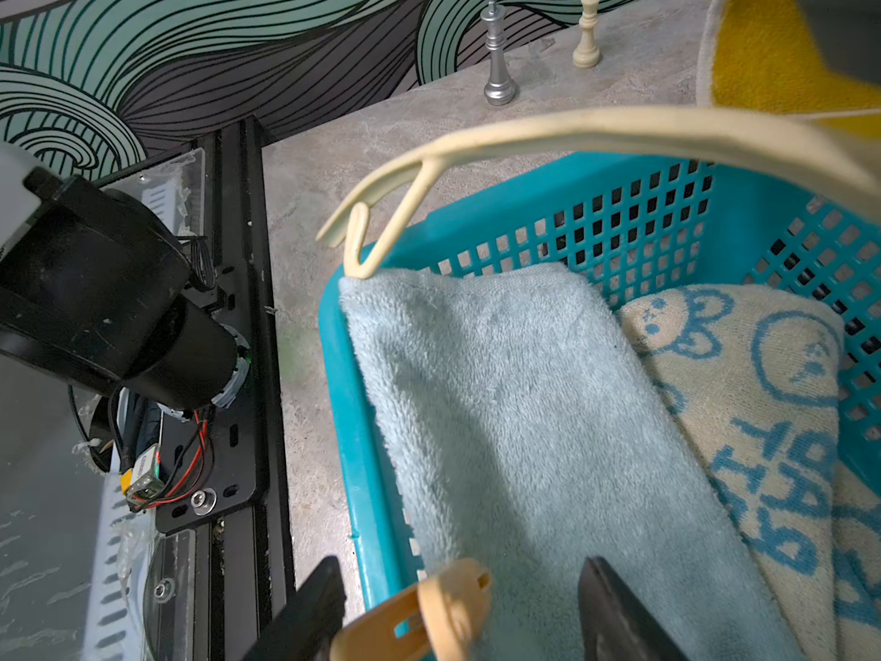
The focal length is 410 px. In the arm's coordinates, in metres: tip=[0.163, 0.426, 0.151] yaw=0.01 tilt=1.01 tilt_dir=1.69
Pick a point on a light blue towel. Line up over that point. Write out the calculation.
Light blue towel: pixel (523, 430)
Spot straight below the gripper: (500, 597)
Offset right in the image: about 0.018 m
Offset up in the image: about 0.056 m
Image right, in the arm's axes = (cos(yaw), sin(yaw)) = (cos(0.01), sin(0.01)) = (1.000, 0.010)
Image up, in the arm's axes = (-sin(yaw), cos(yaw)) = (-0.010, 1.000)
Move = offset right * image right + offset up * image up = 0.018 * (1.000, 0.010) + 0.056 * (-0.010, 1.000) = (0.017, 0.056) m
Target = tip + move = (0.163, 0.426) + (0.017, 0.056) = (0.180, 0.482) m
Distance to move = sqrt(0.017^2 + 0.056^2) = 0.059 m
Lined up before moving (within 0.02 m)? 0.059 >= 0.02, so no
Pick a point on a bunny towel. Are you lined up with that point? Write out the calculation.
Bunny towel: pixel (773, 399)
Spot straight below the gripper: (500, 597)
Offset right in the image: about 0.130 m
Offset up in the image: about 0.072 m
Image right, in the arm's axes = (cos(yaw), sin(yaw)) = (cos(0.01), sin(0.01)) = (1.000, 0.010)
Image up, in the arm's axes = (-sin(yaw), cos(yaw)) = (-0.010, 1.000)
Move = offset right * image right + offset up * image up = 0.130 * (1.000, 0.010) + 0.072 * (-0.010, 1.000) = (0.129, 0.073) m
Target = tip + move = (0.163, 0.426) + (0.129, 0.073) = (0.292, 0.499) m
Distance to move = sqrt(0.129^2 + 0.073^2) = 0.148 m
Lined up (within 0.02 m)? 0.148 >= 0.02, so no
